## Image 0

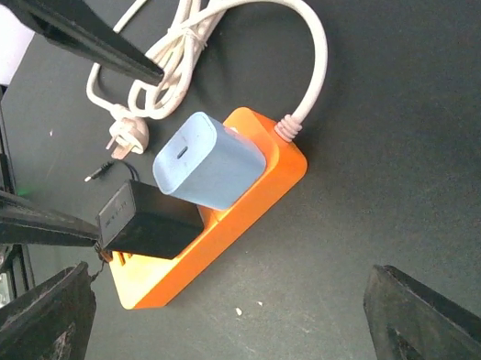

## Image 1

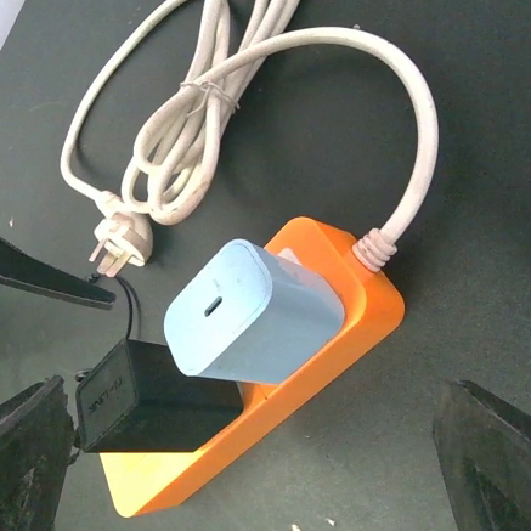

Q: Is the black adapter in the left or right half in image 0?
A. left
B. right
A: A. left
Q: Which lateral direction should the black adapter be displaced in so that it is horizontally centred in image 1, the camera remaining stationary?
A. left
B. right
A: B. right
